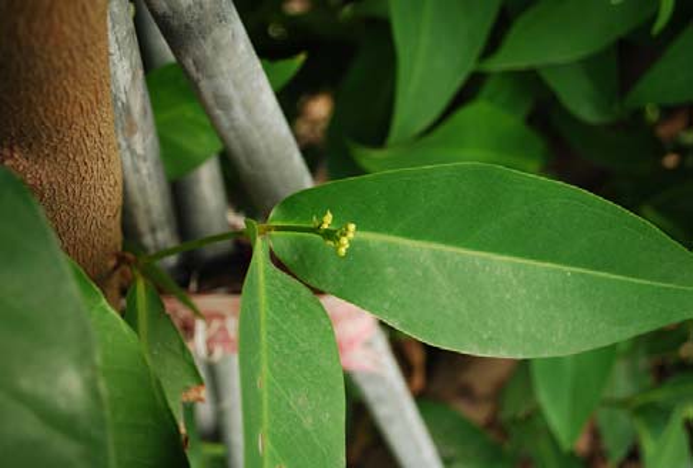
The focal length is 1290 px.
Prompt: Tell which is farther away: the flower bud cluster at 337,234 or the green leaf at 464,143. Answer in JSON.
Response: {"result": "green leaf"}

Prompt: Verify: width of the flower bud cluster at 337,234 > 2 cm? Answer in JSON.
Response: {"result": false}

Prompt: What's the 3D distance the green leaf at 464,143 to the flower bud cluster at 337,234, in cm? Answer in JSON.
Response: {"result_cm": 19}

